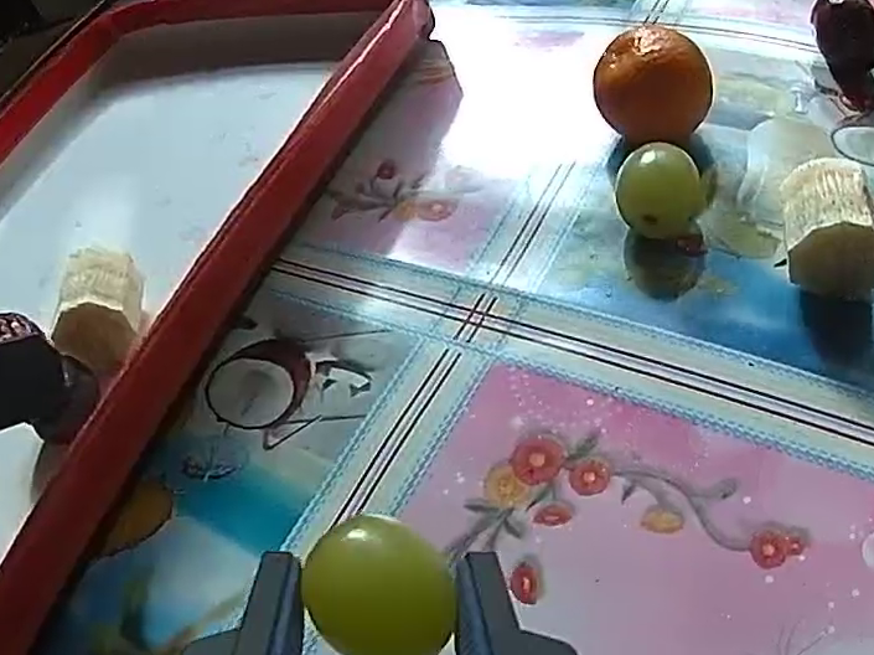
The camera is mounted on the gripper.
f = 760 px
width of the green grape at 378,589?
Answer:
My estimate is 25 millimeters.
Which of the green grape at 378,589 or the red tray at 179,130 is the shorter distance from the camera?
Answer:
It's the green grape.
